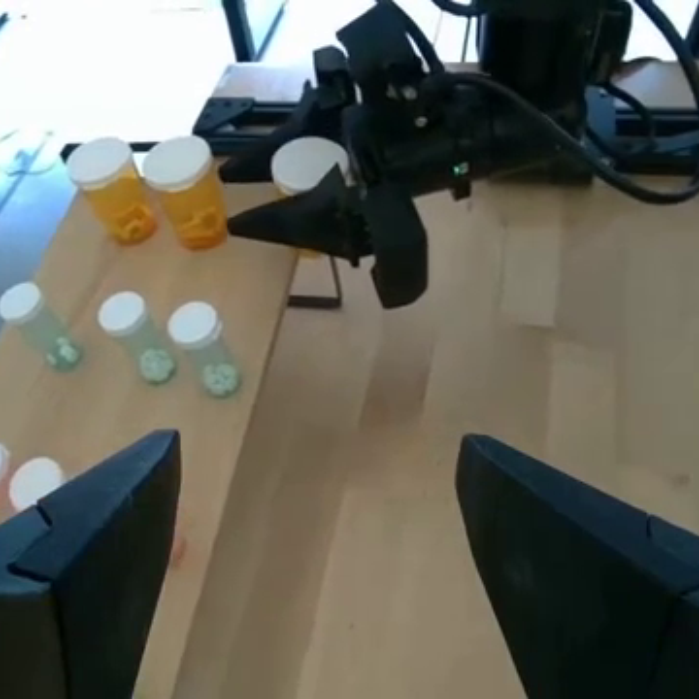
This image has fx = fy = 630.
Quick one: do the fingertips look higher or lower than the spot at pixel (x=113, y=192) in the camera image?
Lower.
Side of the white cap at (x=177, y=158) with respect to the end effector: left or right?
Left.
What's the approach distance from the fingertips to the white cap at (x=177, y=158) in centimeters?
34.5cm.
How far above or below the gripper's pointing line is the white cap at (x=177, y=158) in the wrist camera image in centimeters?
3.6cm up.
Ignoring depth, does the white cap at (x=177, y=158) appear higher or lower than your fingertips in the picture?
Higher.
